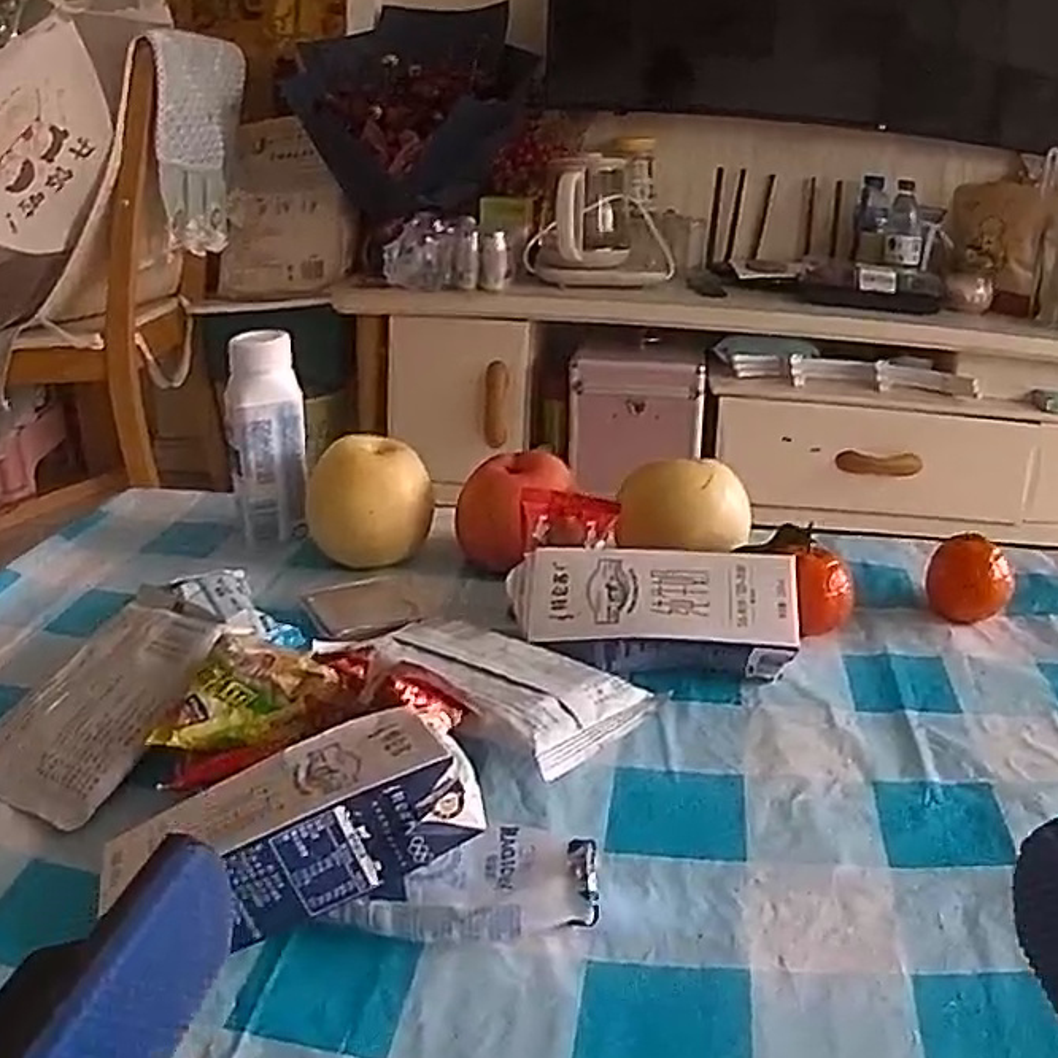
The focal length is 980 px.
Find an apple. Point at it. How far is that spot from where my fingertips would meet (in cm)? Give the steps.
Where the fingertips would meet: pixel (627, 831), depth ~ 12.9 cm
Apple: pixel (374, 483), depth ~ 55.8 cm
Ahead = object depth - fingertip depth = 55.8 - 12.9 = 42.9 cm
Right of the fingertips ~ -14.5 cm
Down from the fingertips ~ -8.3 cm
Straight-line distance = sqrt(ahead**2 + right**2 + down**2) = sqrt(42.9**2 + (-14.5)**2 + (-8.3)**2) = 46.0 cm
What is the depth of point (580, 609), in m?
0.48
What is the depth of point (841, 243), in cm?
175.4
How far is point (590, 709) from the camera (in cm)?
41.7
